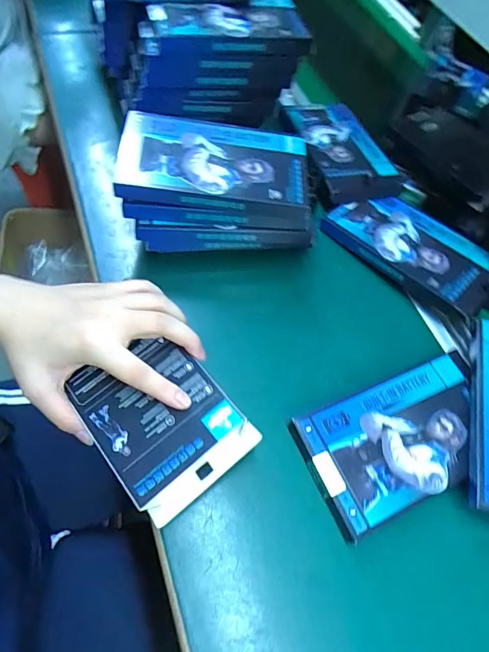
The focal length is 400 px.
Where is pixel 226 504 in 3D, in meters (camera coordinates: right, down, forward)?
(-0.013, 0.132, 0.295)

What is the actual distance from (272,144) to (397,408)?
26.6 cm

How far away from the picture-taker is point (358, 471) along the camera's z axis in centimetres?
30.3

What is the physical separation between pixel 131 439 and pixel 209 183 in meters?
0.217

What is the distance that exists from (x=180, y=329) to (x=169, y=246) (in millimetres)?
109

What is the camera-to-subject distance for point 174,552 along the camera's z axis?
273mm

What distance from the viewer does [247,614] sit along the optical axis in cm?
26.5

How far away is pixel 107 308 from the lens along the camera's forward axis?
12.11 inches

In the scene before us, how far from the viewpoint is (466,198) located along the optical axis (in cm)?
46.1

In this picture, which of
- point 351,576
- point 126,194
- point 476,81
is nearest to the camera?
point 351,576

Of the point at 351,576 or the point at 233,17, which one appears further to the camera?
the point at 233,17

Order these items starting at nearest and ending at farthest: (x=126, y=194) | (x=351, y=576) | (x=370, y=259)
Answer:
(x=351, y=576)
(x=126, y=194)
(x=370, y=259)

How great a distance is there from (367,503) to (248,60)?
445mm

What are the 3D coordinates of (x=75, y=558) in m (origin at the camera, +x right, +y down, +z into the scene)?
(-0.198, 0.273, 0.470)

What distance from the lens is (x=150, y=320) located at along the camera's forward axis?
0.305 metres

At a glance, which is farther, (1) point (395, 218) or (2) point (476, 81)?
(2) point (476, 81)

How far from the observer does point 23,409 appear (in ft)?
1.621

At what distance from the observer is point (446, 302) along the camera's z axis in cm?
38.3

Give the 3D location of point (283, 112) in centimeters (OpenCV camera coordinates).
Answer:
(4.9, -27.0, 50.8)

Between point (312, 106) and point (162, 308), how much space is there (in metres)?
0.392

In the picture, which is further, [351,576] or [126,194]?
[126,194]

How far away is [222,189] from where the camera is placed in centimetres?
34.1

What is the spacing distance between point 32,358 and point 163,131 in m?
0.231
